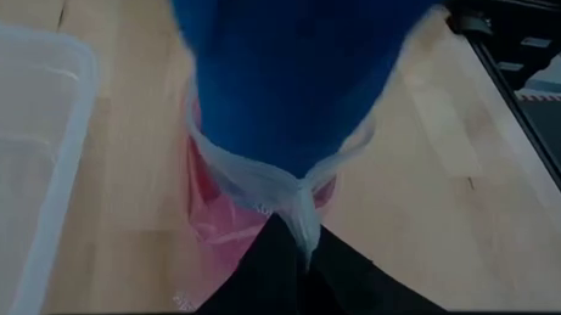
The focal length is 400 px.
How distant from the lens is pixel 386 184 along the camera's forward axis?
30.4cm

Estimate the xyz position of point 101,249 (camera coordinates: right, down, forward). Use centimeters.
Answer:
(-10.0, 5.1, 21.2)

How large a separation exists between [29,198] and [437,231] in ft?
0.89

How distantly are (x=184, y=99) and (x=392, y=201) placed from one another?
17.2cm

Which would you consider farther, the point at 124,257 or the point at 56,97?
the point at 56,97

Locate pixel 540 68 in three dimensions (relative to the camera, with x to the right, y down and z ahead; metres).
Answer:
(0.388, -0.132, 0.606)

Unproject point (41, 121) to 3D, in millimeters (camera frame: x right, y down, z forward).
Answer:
(-154, -24, 245)

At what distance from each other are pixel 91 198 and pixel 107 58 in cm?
12.0

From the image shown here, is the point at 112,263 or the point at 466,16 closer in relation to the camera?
the point at 112,263

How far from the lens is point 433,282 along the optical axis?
267 millimetres

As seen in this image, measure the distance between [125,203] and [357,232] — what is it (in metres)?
0.15

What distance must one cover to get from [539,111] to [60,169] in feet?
6.97

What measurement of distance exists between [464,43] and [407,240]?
0.29 m

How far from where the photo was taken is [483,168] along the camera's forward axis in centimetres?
34.7

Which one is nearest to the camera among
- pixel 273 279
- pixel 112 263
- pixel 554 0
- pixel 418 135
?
pixel 273 279

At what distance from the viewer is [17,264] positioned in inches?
7.68

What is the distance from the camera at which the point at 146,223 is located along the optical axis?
22.9 cm

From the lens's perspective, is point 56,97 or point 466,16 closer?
point 56,97

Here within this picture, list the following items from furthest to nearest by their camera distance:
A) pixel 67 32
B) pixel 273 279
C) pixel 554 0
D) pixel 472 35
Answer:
pixel 554 0
pixel 472 35
pixel 67 32
pixel 273 279

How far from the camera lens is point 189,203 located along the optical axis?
24.4cm

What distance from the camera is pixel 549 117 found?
1871mm

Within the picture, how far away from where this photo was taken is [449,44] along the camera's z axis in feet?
1.48

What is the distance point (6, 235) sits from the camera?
201 millimetres
